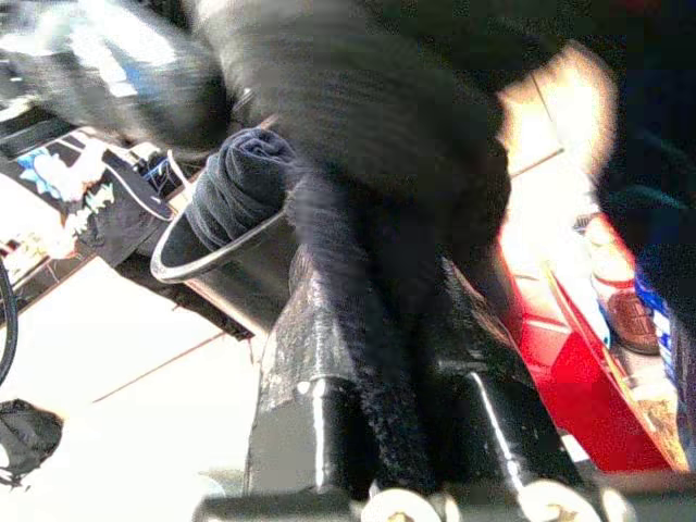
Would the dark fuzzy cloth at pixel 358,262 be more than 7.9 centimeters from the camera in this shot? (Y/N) N
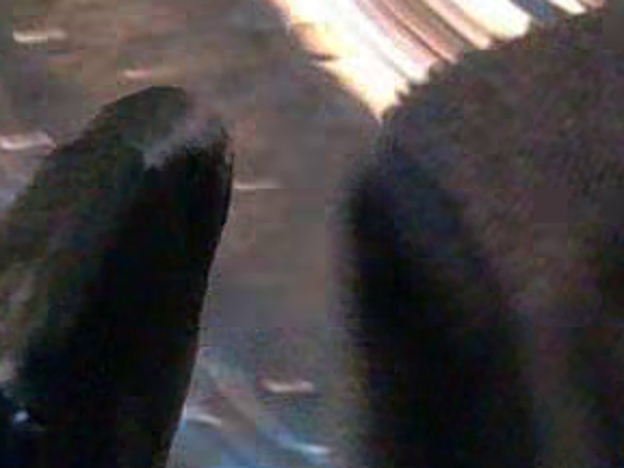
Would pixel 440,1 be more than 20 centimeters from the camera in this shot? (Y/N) Y
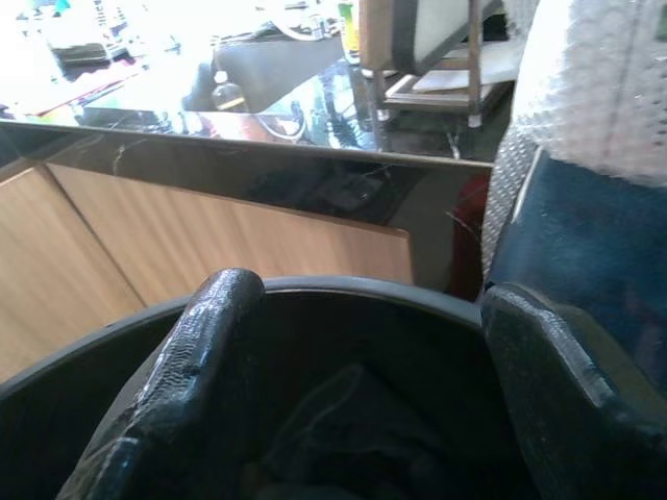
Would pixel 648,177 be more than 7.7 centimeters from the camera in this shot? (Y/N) Y
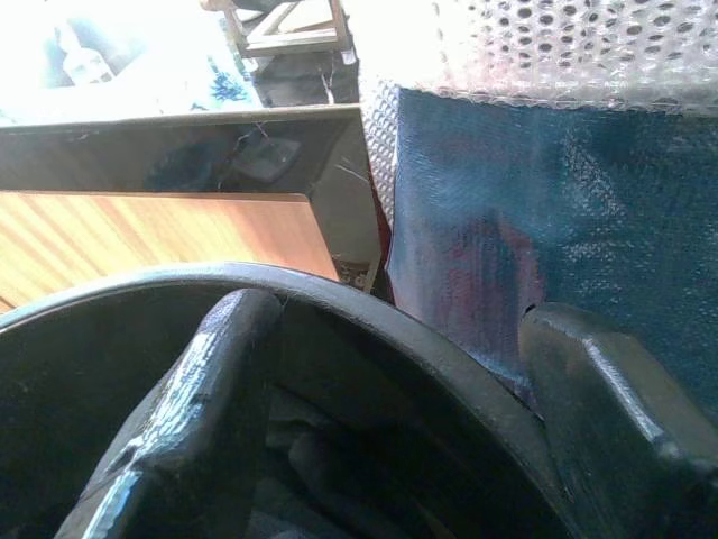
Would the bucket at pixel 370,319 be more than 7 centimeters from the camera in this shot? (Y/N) Y
